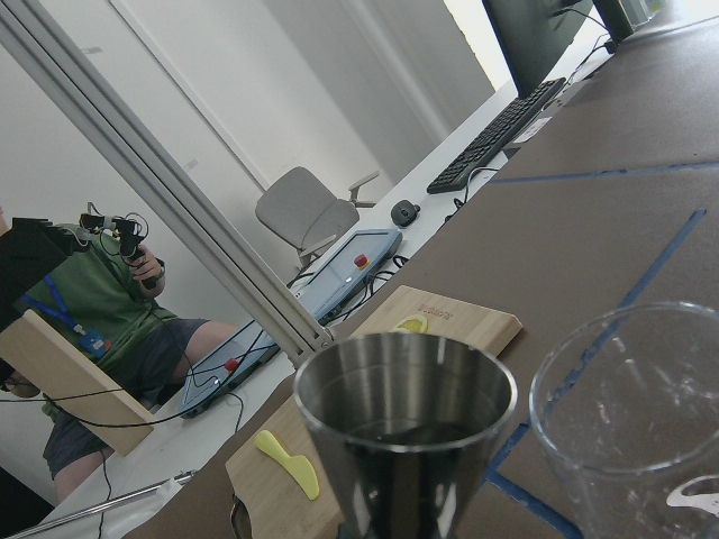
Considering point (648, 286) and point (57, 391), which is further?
point (57, 391)

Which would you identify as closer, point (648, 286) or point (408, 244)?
point (648, 286)

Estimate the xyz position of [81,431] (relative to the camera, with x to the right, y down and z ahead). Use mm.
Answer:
(-766, 439, 1434)

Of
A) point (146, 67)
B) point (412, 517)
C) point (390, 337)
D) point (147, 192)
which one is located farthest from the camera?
point (146, 67)

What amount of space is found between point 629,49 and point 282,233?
1.537m

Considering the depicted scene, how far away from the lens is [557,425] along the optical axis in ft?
0.564

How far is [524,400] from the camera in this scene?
1.470 feet

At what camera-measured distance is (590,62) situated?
130.2cm

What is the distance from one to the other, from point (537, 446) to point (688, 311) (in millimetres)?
277

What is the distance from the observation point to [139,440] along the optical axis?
124.6cm

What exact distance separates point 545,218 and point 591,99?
1.112 ft

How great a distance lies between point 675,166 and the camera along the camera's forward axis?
571 millimetres

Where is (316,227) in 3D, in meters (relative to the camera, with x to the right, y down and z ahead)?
(-0.196, -0.202, 2.340)

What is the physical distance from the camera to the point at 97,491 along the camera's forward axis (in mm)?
1175

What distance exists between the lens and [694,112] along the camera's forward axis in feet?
2.068

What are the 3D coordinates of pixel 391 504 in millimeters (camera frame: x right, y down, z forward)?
(9, 70, 158)

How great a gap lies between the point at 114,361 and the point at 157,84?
144.2 centimetres

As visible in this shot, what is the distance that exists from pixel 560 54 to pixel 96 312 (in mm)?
1432

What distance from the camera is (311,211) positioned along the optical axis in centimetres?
237.4

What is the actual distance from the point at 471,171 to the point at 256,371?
2.191ft

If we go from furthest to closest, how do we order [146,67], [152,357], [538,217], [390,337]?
[146,67]
[152,357]
[538,217]
[390,337]

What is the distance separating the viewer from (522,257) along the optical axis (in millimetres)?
623

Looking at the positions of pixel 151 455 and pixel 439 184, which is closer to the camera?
pixel 151 455
